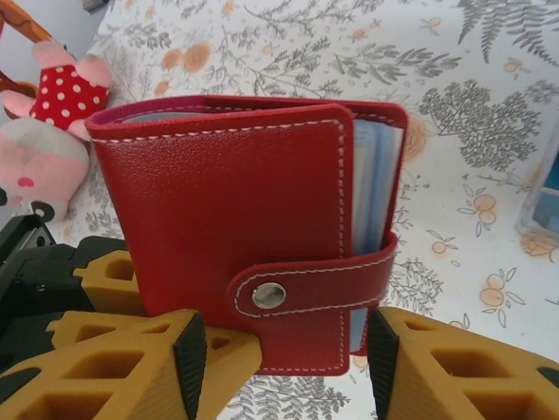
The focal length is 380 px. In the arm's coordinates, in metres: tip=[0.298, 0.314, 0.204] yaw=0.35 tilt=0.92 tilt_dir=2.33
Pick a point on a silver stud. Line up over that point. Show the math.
Silver stud: at (269, 295)
Where the gripper would land: (333, 327)
Gap right in the picture: about -0.011 m
Gap up in the picture: about 0.008 m
Picture right, in the arm's axes = (cos(yaw), sin(yaw)) = (cos(0.35), sin(0.35)) = (0.939, 0.343)
Picture up, in the arm's axes = (-sin(yaw), cos(yaw)) = (-0.343, 0.939)
Move = gap right * picture right + gap up * picture up = -0.011 * (0.939, 0.343) + 0.008 * (-0.343, 0.939) = (-0.013, 0.004) m
Goal = tip + move = (0.298, 0.314) + (-0.013, 0.004) = (0.285, 0.318) m
Distance to move = sqrt((-0.013)^2 + 0.004^2) = 0.014 m
Lined up already (within 0.02 m)? 0.014 < 0.02, so yes
